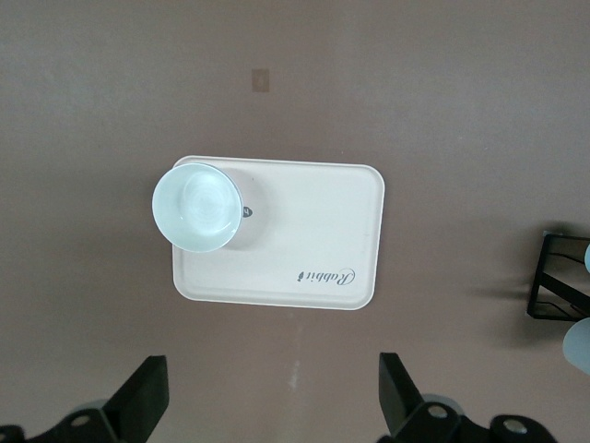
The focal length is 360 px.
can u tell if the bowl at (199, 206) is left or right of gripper The lateral correction needed for the bowl at (199, 206) is to the left.
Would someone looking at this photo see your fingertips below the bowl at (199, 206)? Yes.
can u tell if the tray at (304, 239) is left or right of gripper The lateral correction needed for the tray at (304, 239) is to the right.
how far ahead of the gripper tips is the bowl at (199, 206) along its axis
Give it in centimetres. The approach-axis offset between the TCP and the bowl at (199, 206) is 35.3 cm.
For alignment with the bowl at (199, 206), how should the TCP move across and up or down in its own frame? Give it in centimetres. To center the bowl at (199, 206) on the tool axis, the gripper moves 13.1 cm to the left and 5.9 cm up.
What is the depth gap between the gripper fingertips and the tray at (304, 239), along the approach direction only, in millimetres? Along the tool axis, the tray at (304, 239) sits beyond the tool tip by 372 mm.
